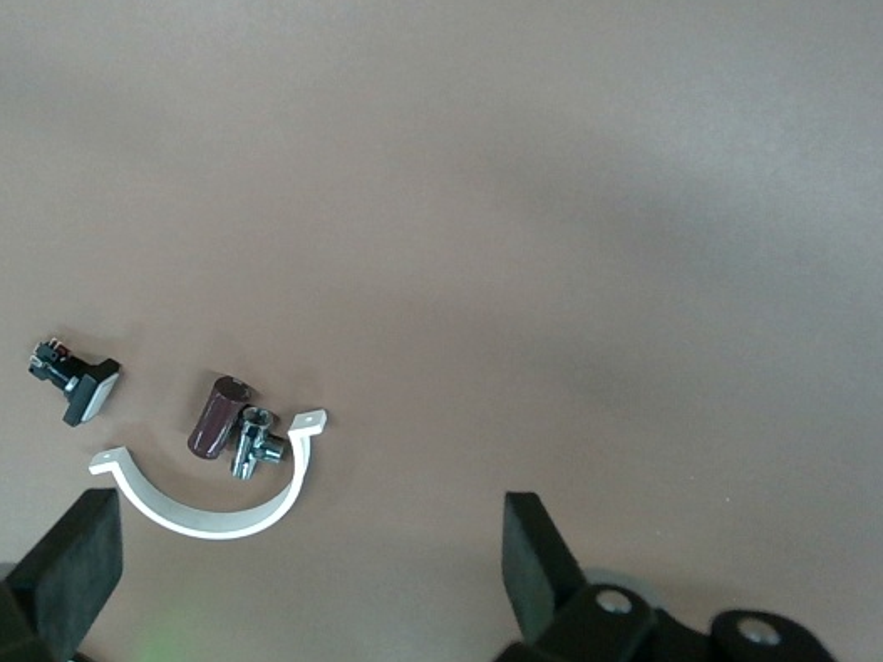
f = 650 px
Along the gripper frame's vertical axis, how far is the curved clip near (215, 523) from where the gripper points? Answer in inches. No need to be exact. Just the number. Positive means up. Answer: -7
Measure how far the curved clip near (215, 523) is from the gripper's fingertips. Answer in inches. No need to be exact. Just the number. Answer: 17
